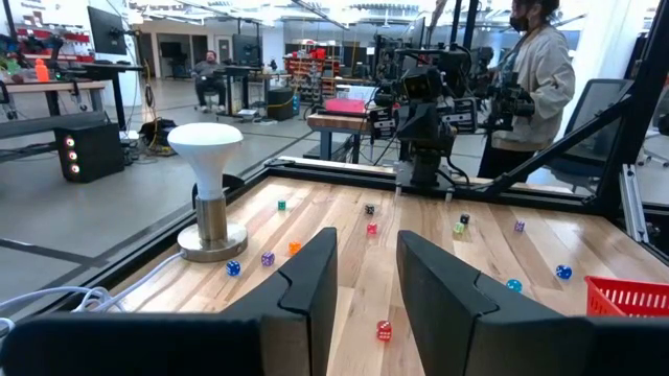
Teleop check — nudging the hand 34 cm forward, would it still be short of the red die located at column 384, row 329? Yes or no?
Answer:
no
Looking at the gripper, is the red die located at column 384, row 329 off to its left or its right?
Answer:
right
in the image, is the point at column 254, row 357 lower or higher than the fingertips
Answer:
lower
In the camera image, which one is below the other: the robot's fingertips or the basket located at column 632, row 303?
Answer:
the basket located at column 632, row 303
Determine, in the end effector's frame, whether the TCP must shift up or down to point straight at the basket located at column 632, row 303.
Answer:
down
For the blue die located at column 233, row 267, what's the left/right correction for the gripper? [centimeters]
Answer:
left 13.8 cm
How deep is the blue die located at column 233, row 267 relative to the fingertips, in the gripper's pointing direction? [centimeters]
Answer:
26.1 cm
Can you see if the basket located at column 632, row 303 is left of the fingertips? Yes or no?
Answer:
no
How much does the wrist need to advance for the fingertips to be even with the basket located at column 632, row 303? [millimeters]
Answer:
207 mm
